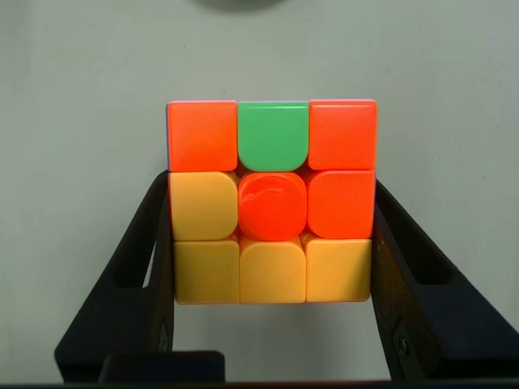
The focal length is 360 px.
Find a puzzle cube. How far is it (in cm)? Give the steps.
Pixel: (337, 257)
Edges: (306, 267), (370, 267)
Size in pixels = 370 - 306 = 64 px
Actual size ~ 1.9 cm
Depth = focal length * actual size / size in pixels = 360 * 1.9 / 64 = 10.7 cm
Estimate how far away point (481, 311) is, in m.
0.075
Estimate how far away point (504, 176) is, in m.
0.143
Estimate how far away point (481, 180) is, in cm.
14.5
